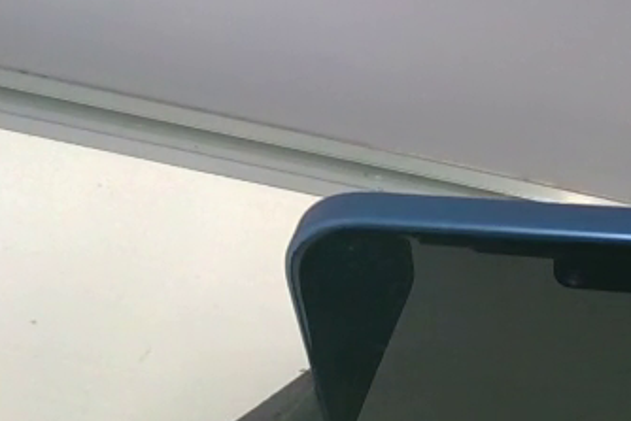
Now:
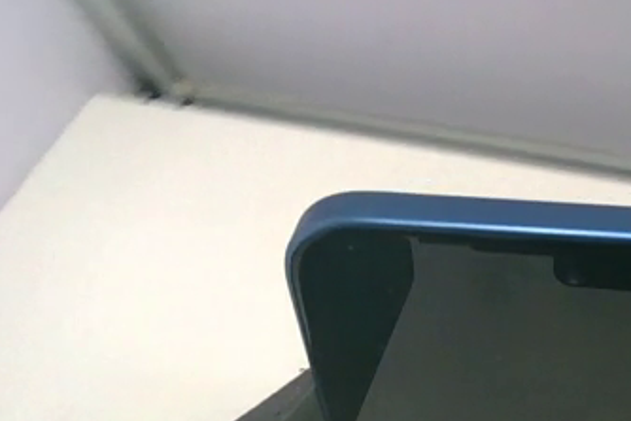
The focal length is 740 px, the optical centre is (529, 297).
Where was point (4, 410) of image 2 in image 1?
out of view
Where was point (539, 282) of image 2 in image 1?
moved
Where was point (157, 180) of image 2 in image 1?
out of view
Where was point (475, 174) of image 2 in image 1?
[162, 183]
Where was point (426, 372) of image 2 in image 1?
moved
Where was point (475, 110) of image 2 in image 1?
[169, 76]
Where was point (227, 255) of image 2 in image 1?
out of view
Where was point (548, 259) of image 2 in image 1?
moved
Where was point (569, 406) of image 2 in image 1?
moved
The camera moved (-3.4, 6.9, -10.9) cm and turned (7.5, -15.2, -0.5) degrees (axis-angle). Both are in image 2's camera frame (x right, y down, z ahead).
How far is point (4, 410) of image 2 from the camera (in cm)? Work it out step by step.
Match in image 1: out of view, so can't triangulate
Estimated depth ≈ 39.7 cm
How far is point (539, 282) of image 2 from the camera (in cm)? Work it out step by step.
Match in image 1: it moved, so can't triangulate
Estimated depth ≈ 10.6 cm
